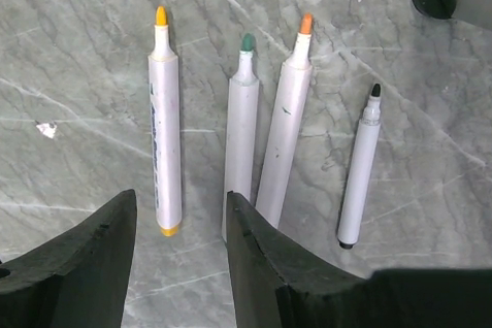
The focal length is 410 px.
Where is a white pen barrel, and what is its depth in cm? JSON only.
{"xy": [294, 79], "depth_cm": 16.7}
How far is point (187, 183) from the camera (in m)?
0.21
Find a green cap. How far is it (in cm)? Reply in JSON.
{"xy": [249, 39], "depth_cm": 16.6}
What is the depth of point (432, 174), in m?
0.19
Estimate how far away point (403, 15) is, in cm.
16.1
